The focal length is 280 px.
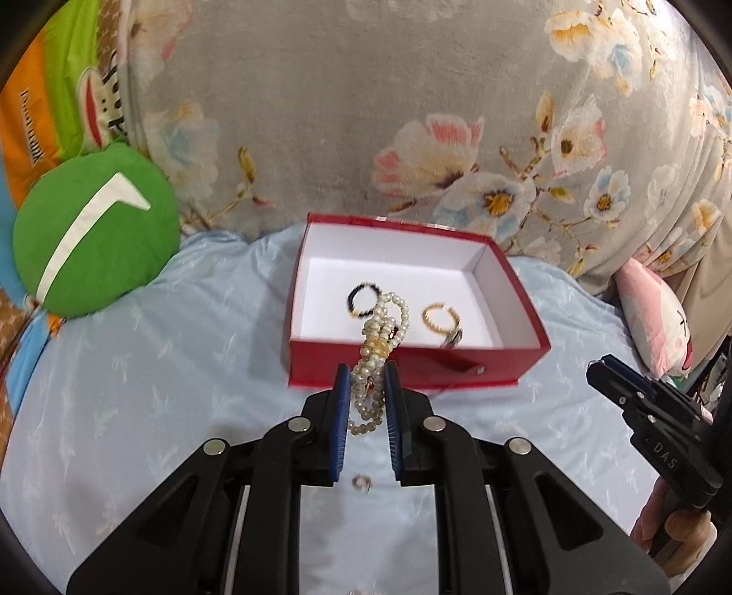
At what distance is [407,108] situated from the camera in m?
0.356

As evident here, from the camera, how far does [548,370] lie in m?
0.397

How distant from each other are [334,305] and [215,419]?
230 mm

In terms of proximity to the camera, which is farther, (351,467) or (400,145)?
(400,145)

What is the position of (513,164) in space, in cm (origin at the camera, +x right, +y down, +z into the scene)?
(27.1, -24.5, 42.7)

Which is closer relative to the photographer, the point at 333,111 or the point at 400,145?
the point at 333,111

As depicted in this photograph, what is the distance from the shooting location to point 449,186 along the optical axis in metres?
0.473

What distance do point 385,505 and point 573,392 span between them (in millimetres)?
364

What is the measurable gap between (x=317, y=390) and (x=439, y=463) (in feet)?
0.894

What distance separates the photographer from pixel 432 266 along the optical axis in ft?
1.672

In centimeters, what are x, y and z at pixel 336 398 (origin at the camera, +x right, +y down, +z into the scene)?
(-1.0, 3.4, 9.0)

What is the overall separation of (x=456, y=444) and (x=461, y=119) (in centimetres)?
46.0

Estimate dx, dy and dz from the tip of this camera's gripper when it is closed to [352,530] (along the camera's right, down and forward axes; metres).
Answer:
(-0.012, 0.180, 0.063)

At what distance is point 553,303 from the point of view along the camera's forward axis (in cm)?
51.6

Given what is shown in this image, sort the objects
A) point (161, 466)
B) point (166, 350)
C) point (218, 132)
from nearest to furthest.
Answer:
1. point (161, 466)
2. point (166, 350)
3. point (218, 132)

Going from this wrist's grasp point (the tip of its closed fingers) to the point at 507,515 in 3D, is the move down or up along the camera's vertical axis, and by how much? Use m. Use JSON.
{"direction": "down", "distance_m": 0.021}

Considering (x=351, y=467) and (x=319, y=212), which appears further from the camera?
(x=319, y=212)

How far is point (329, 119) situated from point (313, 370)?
358 millimetres

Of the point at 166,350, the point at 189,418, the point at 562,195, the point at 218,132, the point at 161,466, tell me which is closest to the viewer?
the point at 161,466

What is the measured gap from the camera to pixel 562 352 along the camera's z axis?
437 mm

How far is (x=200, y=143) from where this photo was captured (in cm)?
36.2

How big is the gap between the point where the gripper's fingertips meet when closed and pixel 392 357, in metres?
0.157

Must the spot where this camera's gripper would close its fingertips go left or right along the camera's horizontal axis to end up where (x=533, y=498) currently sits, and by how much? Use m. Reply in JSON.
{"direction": "right", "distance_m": 0.038}

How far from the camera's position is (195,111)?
1.039ft

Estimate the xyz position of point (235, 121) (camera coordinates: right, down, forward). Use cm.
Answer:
(-20.5, -27.4, 34.6)

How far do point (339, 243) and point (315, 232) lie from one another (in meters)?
0.045

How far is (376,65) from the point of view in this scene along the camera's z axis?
0.985 feet
